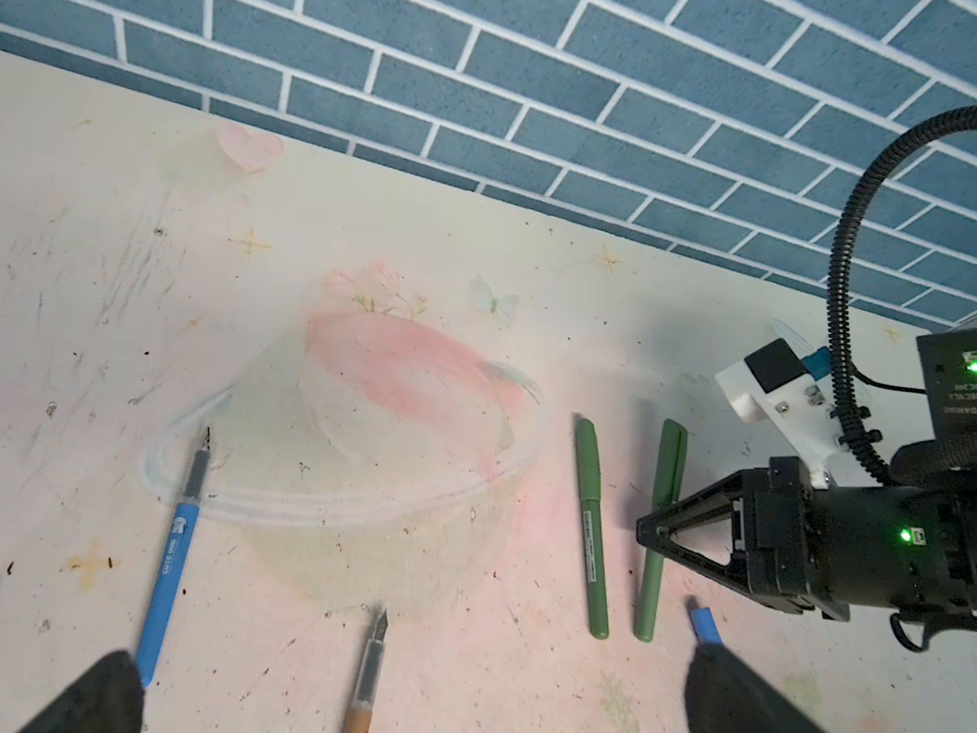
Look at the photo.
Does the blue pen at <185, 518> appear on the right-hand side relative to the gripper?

No

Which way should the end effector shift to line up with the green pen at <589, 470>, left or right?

right

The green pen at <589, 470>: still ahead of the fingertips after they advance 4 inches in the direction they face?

Yes

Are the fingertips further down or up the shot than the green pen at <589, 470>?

Down

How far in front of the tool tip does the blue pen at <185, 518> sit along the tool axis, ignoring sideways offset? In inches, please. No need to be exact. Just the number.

7

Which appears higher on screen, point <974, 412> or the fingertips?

Point <974, 412>

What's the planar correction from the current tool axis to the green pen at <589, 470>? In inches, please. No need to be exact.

right 5, down 6

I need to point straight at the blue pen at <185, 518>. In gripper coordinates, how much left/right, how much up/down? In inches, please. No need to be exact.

left 5, down 5

